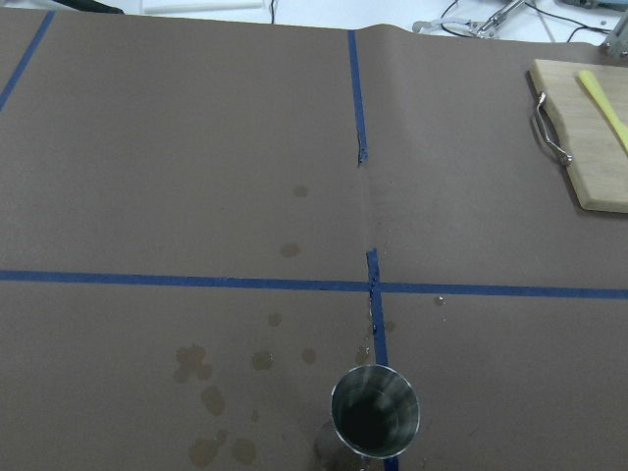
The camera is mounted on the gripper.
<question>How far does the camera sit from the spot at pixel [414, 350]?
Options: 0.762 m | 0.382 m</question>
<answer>0.382 m</answer>
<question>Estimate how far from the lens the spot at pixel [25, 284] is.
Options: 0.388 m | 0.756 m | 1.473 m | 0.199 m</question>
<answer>0.388 m</answer>
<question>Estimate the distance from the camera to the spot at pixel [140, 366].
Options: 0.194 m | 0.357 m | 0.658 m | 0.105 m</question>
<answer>0.357 m</answer>
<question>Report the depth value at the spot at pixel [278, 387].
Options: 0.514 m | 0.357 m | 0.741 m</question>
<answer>0.357 m</answer>
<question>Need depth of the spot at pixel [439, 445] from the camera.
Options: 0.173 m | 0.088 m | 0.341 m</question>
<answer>0.341 m</answer>
